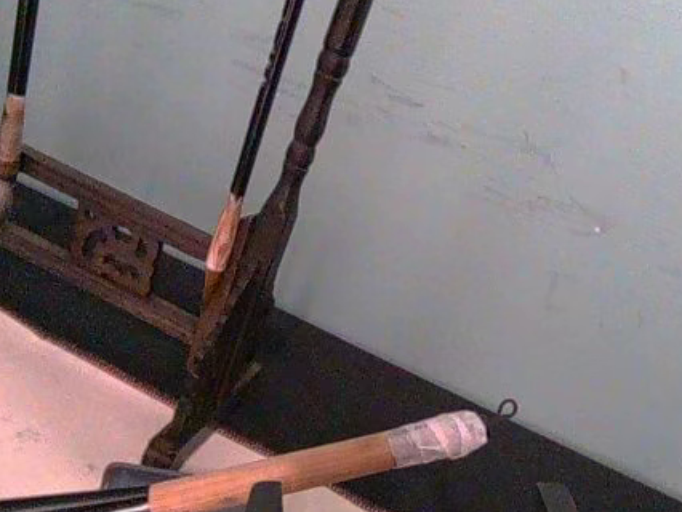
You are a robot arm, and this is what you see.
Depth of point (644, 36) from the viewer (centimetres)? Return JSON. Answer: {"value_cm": 36.4}
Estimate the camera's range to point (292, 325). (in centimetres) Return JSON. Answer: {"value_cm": 47.4}
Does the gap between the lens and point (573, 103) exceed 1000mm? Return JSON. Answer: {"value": false}
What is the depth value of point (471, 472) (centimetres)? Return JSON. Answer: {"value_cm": 38.5}
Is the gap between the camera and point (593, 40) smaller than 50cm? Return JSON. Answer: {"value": true}
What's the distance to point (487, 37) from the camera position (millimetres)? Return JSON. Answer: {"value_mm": 394}
